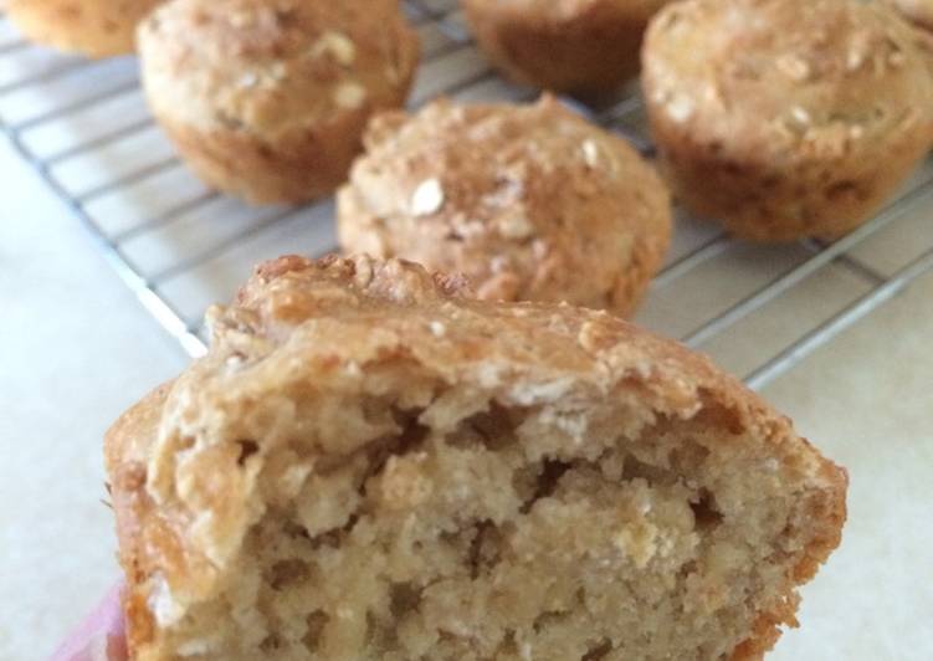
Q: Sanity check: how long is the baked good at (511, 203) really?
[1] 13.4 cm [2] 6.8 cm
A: 2
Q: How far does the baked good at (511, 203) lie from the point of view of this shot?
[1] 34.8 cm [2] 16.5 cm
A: 1
